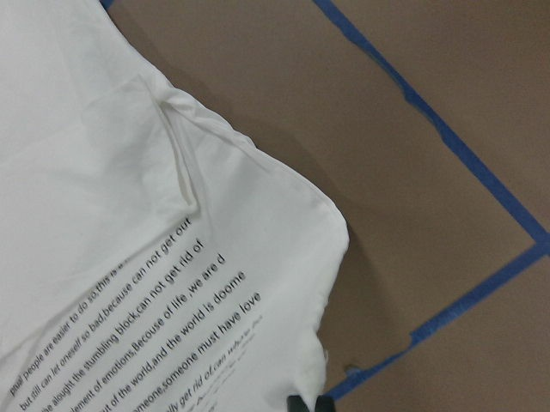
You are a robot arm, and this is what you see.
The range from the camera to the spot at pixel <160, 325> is 31.5 cm.
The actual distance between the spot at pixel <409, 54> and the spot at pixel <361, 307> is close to 19.8 cm.
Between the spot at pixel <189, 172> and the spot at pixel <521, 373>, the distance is 29.4 cm.
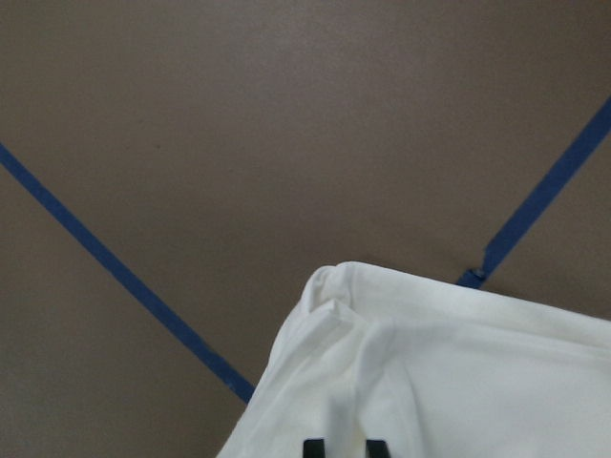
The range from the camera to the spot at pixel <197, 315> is 25.5 cm.
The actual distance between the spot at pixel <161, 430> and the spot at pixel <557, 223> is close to 23.8 cm.
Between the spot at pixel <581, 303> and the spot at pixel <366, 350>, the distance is 10.1 cm.
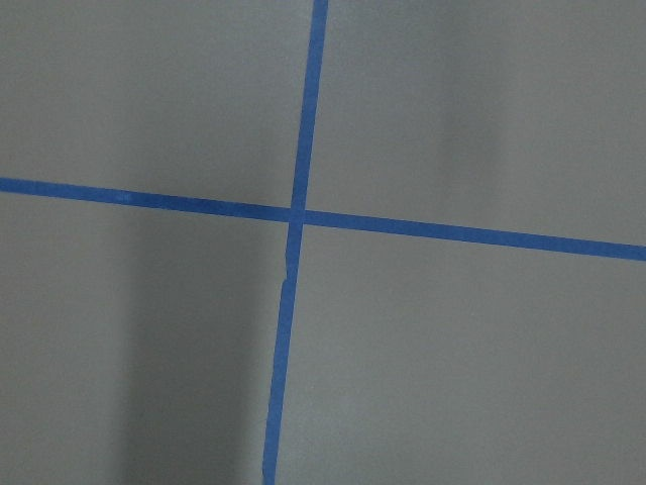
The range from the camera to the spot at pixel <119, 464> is 32.7 cm.
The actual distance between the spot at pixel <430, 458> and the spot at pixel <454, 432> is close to 2.5 cm.
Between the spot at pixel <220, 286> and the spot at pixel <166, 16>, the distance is 18.8 cm.
